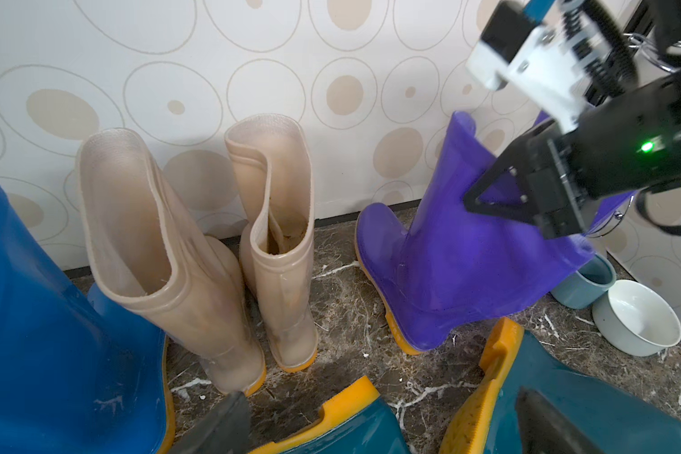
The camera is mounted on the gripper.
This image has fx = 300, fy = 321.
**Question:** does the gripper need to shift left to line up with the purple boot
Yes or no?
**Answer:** No

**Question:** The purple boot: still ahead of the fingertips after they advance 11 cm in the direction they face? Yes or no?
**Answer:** Yes

